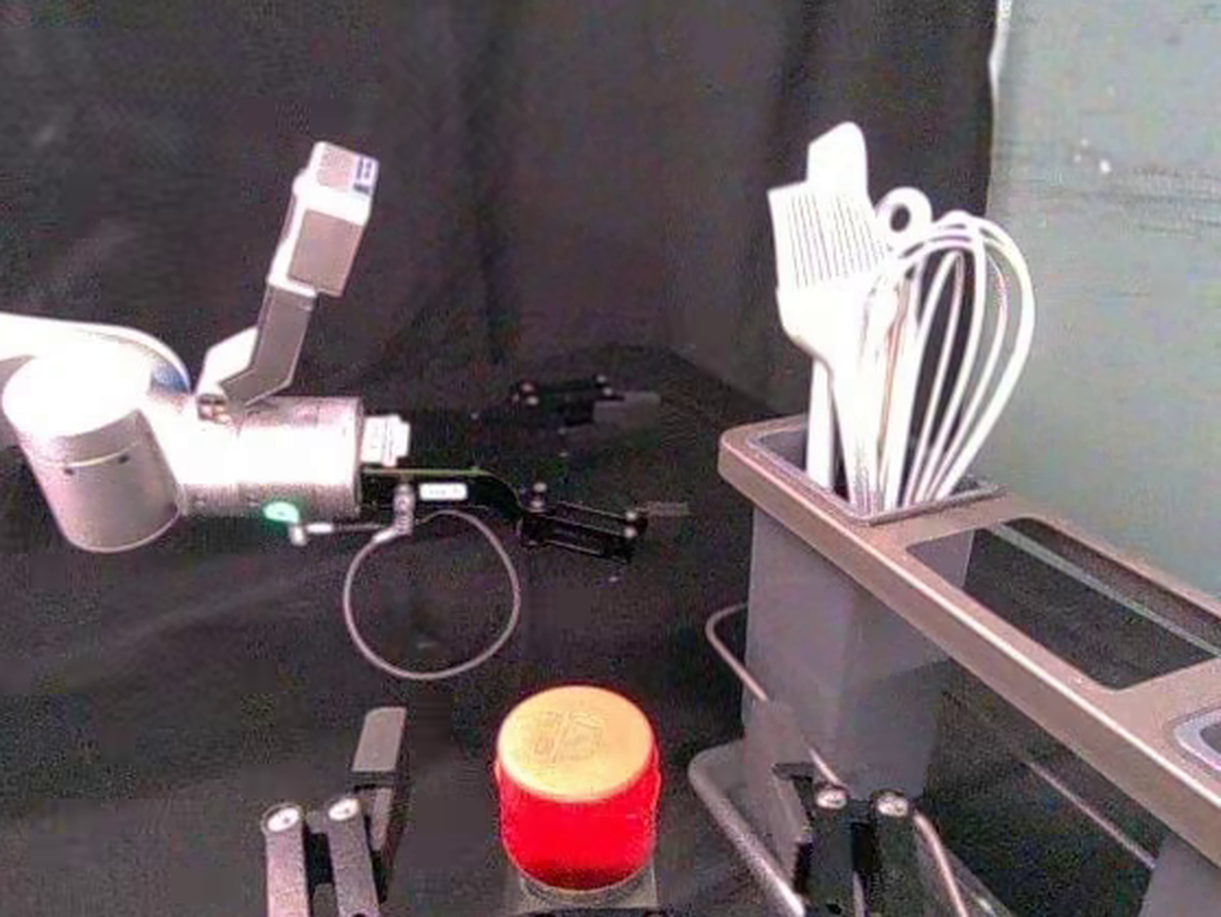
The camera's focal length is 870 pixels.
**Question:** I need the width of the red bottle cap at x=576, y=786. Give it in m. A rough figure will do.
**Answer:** ~0.03 meters

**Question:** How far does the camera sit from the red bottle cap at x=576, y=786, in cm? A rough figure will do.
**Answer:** ~15 centimeters

